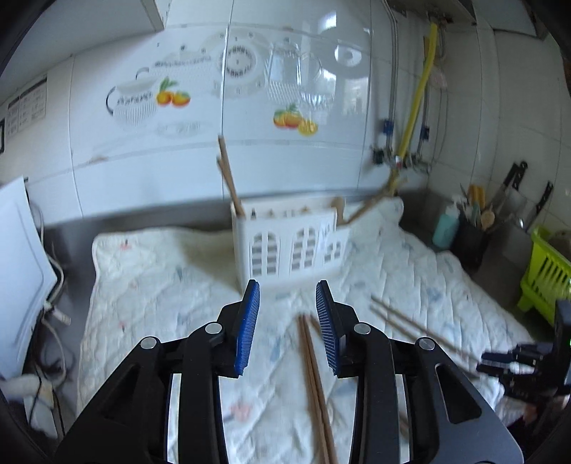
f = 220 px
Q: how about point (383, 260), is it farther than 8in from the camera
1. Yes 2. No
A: 1
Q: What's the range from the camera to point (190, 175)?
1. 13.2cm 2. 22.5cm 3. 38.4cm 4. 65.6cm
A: 3
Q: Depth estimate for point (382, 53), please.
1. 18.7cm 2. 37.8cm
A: 2
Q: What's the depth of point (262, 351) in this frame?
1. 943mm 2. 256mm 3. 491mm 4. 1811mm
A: 2
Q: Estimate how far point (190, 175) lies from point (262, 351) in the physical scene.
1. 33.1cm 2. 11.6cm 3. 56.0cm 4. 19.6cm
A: 1
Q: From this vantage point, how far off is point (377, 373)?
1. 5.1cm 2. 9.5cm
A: 1
